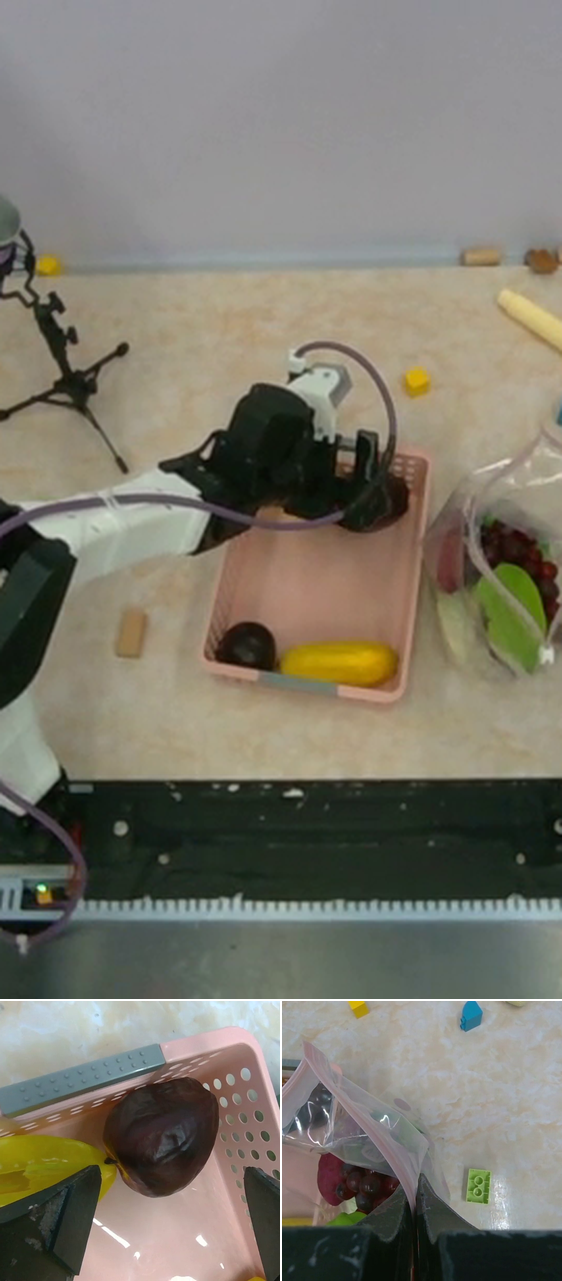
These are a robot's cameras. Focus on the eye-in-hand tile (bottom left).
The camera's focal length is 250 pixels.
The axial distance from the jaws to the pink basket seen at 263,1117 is 4.0 cm.
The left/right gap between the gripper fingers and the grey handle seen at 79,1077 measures 4.1 cm to the left.
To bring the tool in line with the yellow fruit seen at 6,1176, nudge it left.
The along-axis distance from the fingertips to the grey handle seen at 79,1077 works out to 1.4 cm.
